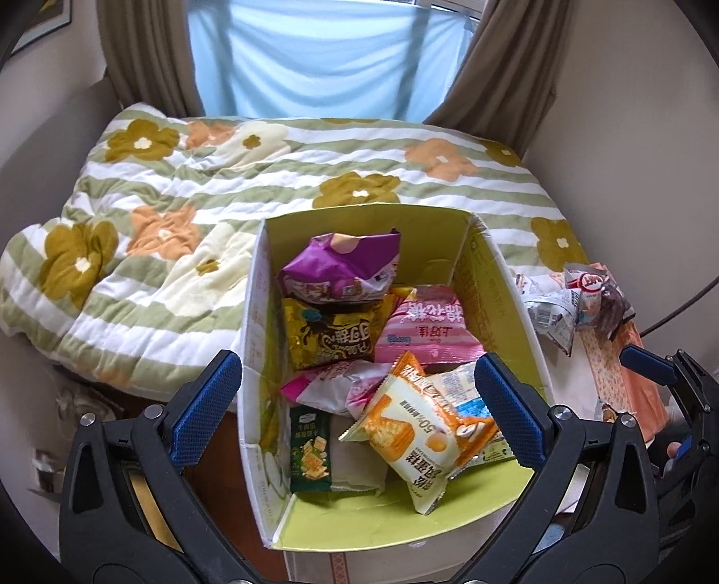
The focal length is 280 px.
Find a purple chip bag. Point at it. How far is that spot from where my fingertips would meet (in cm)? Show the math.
Where the fingertips would meet: at (358, 348), depth ≈ 13.1 cm
Purple chip bag: at (342, 270), depth ≈ 23.9 cm
Forward = object depth - fingertip depth = 23.9 - 13.1 = 10.8 cm
Right of the fingertips ≈ -1.4 cm
Down from the fingertips ≈ -4.0 cm
Straight-line distance = √(forward² + right² + down²) = √(10.8² + (-1.4)² + (-4.0)²) = 11.6 cm
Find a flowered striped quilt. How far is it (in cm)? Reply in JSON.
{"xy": [180, 198], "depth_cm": 70.8}
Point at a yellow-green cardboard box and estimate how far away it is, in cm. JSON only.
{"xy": [508, 297], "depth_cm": 25.7}
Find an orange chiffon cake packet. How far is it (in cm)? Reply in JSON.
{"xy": [418, 431], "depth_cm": 18.4}
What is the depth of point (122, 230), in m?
0.536
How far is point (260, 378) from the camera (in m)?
0.212
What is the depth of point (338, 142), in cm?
94.1
